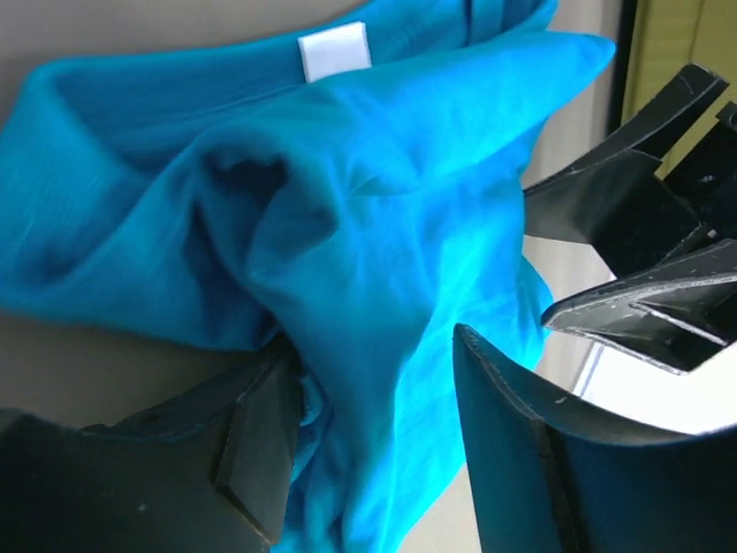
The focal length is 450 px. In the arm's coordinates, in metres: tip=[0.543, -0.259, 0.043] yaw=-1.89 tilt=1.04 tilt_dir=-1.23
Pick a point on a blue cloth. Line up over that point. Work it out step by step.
Blue cloth: pixel (198, 198)
Where the gripper would land: (377, 335)
Error right in the picture ≈ -0.057 m
Error up in the picture ≈ 0.051 m
Picture right, in the arm's axes = (cos(yaw), sin(yaw)) = (cos(-1.89), sin(-1.89)) = (-0.314, -0.949)
Picture up, in the arm's axes = (-sin(yaw), cos(yaw)) = (0.949, -0.314)
Move = error right · picture right + error up · picture up = -0.057 · (-0.314, -0.949) + 0.051 · (0.949, -0.314) = (0.066, 0.038) m
Goal = tip + move = (0.543, -0.259) + (0.066, 0.038) = (0.609, -0.221) m
Length of the move = √(0.066² + 0.038²) = 0.076 m
Lined up to begin with (within 0.02 m)? 0.076 ≥ 0.02, so no
